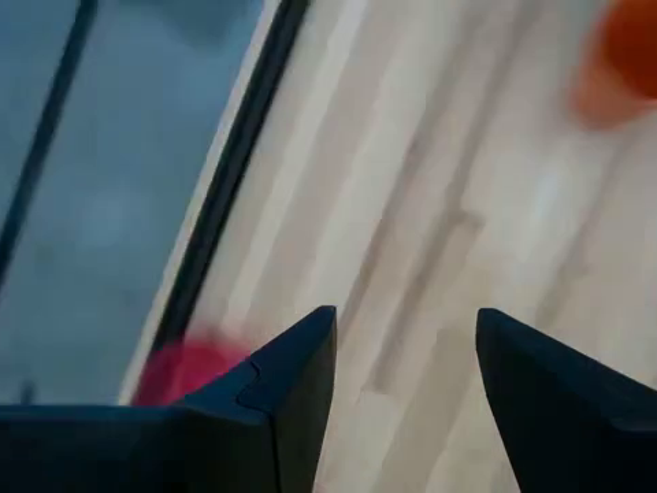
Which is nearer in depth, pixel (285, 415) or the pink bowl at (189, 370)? pixel (285, 415)
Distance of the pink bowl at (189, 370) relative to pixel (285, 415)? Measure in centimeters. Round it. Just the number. 37
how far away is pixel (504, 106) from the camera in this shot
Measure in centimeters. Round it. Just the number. 38
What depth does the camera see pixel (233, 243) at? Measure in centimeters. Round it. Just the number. 41
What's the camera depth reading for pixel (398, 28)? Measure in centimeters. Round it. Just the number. 39
